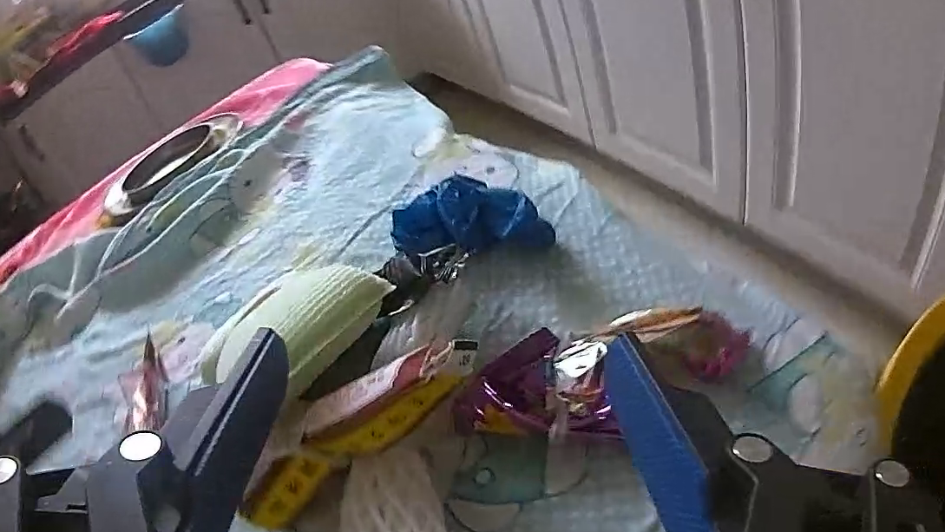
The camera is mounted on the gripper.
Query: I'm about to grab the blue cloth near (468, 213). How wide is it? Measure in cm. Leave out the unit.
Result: 4.3
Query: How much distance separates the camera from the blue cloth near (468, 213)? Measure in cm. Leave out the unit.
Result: 28.9
